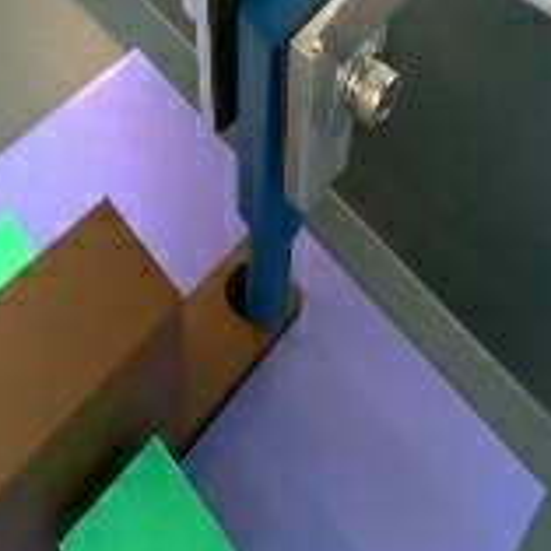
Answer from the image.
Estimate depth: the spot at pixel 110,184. 234 millimetres
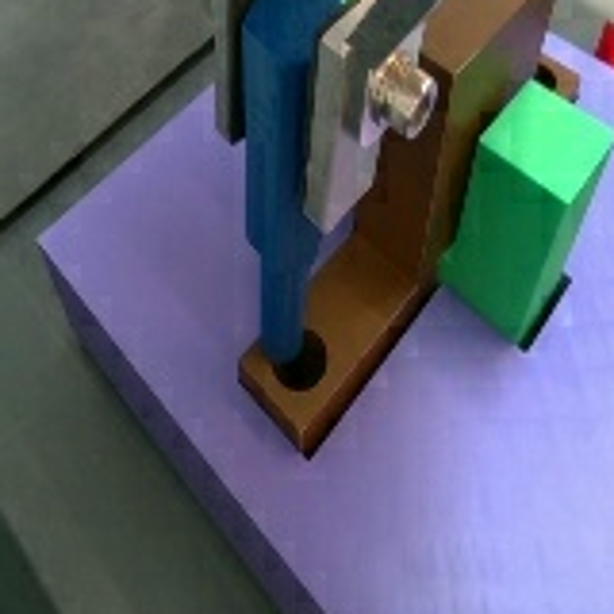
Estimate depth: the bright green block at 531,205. 184 millimetres
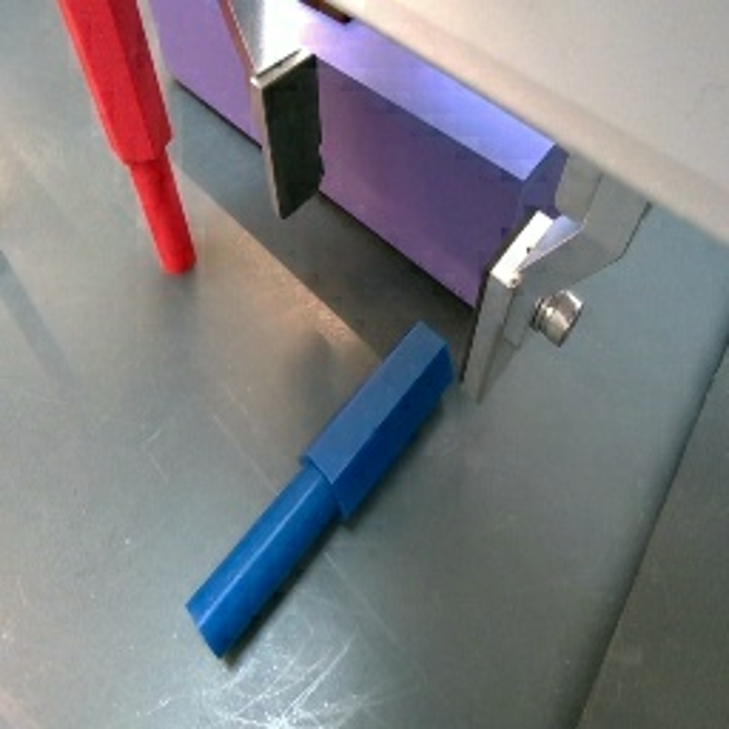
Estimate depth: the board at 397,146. 168 millimetres
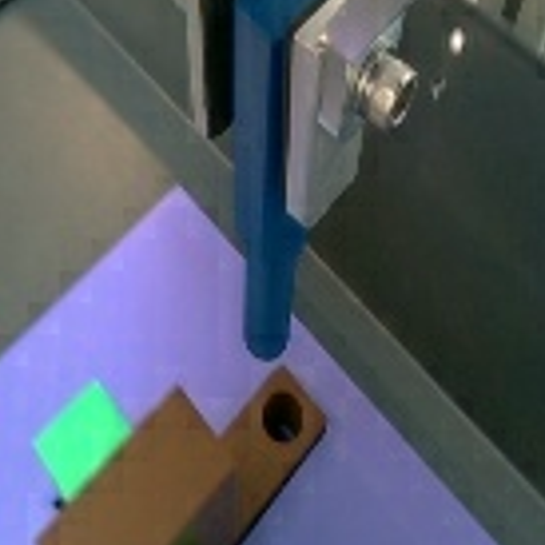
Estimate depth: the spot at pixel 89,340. 306 millimetres
